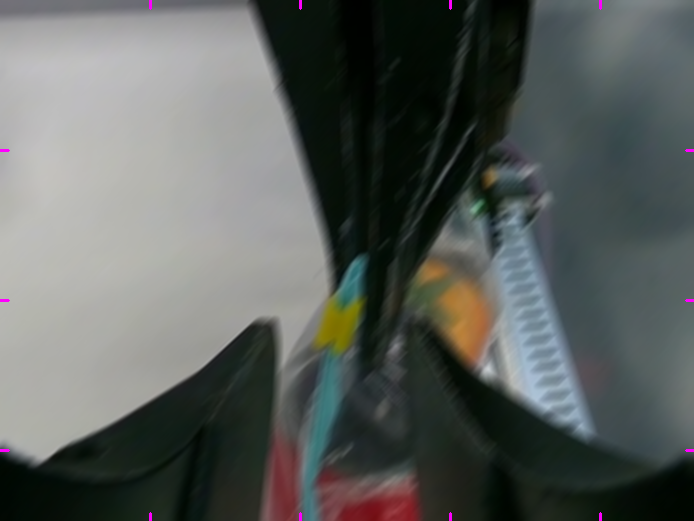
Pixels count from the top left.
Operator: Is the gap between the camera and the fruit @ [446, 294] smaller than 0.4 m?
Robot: Yes.
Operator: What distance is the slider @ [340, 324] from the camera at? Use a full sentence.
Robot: Seen from the camera, the slider @ [340, 324] lies at a depth of 0.172 m.
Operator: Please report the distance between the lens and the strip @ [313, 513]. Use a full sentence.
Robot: The strip @ [313, 513] lies at roughly 0.192 m from the camera.
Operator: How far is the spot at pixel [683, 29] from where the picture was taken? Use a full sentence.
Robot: Along the camera's viewing axis, the spot at pixel [683, 29] is 0.656 m out.
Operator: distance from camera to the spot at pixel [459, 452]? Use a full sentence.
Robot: From the viewpoint of this photo, the spot at pixel [459, 452] is 0.079 m away.
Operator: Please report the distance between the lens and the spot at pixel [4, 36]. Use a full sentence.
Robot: The scene depth at the spot at pixel [4, 36] is 0.602 m.
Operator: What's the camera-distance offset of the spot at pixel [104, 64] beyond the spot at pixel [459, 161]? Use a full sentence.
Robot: Along the optical axis, the spot at pixel [104, 64] is offset behind the spot at pixel [459, 161] by 0.406 m.
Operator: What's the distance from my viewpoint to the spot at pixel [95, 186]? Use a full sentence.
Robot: The spot at pixel [95, 186] is at a depth of 0.512 m.
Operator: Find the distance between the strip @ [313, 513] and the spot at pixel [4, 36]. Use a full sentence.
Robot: The strip @ [313, 513] and the spot at pixel [4, 36] are 0.604 m apart.
